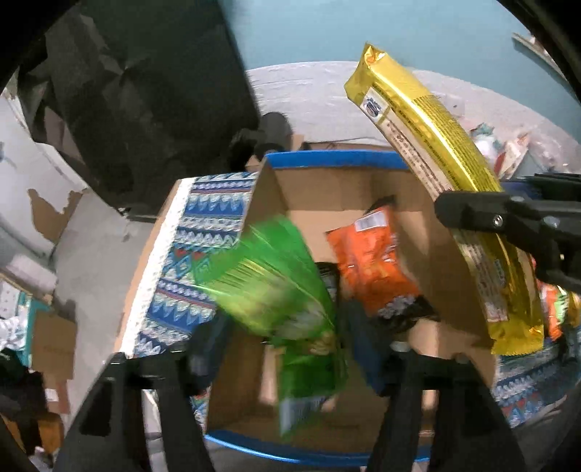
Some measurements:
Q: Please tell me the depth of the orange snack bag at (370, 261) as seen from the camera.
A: 202 mm
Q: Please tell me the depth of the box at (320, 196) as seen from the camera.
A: 308 mm
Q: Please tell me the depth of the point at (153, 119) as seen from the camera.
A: 358 mm
